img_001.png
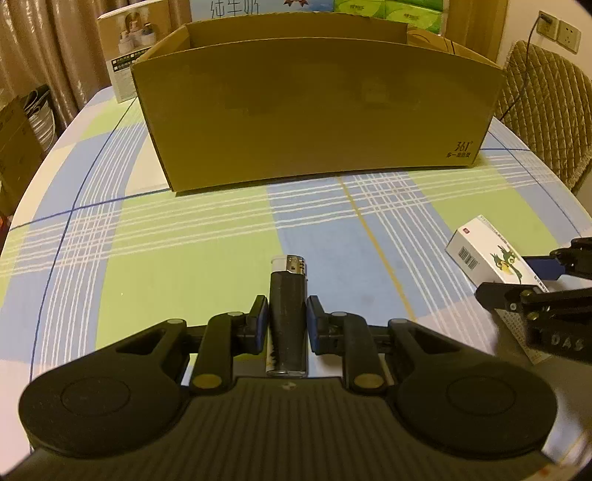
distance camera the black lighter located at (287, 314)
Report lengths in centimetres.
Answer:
The black lighter located at (287, 314) lies at roughly 15.1 cm from the camera.
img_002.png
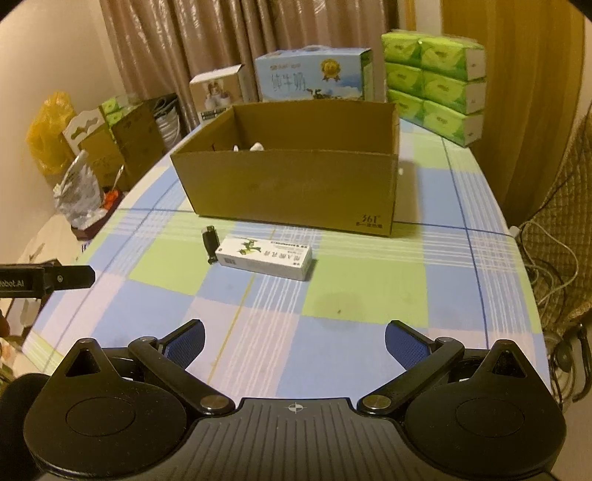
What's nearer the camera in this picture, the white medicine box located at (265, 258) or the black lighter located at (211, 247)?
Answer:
Looking at the white medicine box located at (265, 258) and the black lighter located at (211, 247), what sits nearer the lens is the white medicine box.
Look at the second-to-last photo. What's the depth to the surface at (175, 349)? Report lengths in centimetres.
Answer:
The distance from the camera to the surface at (175, 349) is 7.8 cm.
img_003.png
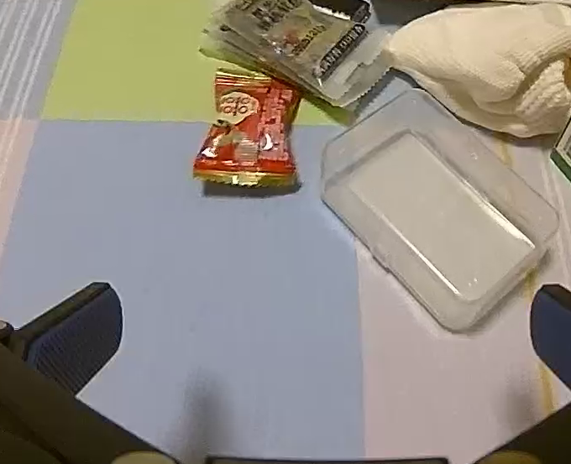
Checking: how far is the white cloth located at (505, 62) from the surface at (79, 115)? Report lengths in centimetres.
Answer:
As the crow flies, the white cloth located at (505, 62) to the surface at (79, 115) is 19.5 cm.
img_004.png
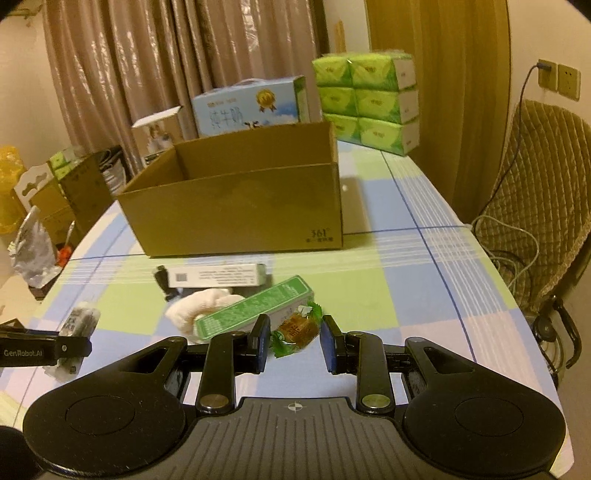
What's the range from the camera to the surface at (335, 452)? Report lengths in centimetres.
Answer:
The z-distance from the camera to the surface at (335, 452) is 4.2 cm.
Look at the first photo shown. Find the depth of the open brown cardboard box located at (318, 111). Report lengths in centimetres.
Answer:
Judging by eye, the open brown cardboard box located at (318, 111) is 19.9 cm from the camera.
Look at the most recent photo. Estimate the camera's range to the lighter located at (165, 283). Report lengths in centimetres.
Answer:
Along the camera's viewing axis, the lighter located at (165, 283) is 37.8 cm out.
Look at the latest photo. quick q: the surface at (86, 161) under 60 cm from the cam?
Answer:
No
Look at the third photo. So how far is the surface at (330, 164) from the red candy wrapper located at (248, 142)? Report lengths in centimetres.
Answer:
The distance from the surface at (330, 164) to the red candy wrapper located at (248, 142) is 3.9 cm.
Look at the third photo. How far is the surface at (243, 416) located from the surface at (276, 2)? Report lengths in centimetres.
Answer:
Measured point to point, the surface at (243, 416) and the surface at (276, 2) are 18.6 cm apart.
